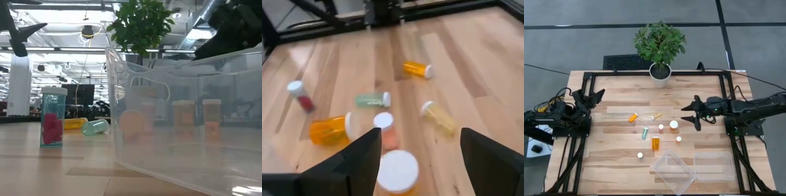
Question: The medicine bottles at (329, 129) closer than 100 millimetres to the fingertips?
Answer: Nope

